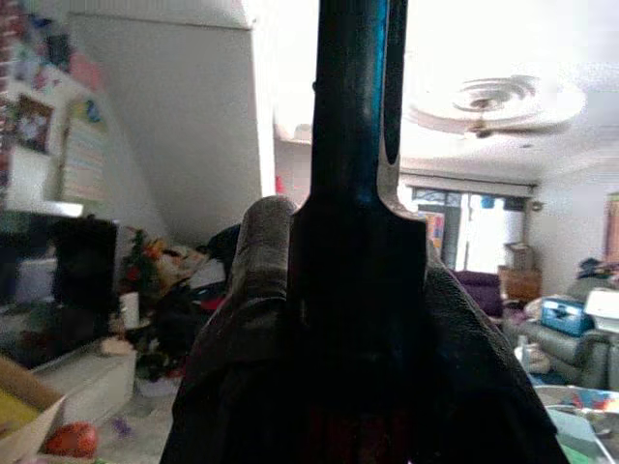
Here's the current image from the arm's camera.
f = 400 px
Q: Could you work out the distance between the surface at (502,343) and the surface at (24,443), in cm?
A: About 114.4 cm.
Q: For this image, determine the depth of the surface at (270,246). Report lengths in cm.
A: Around 8.4 cm.
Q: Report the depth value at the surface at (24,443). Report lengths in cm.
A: Approximately 87.1 cm.
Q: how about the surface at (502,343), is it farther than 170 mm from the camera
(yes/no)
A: No.
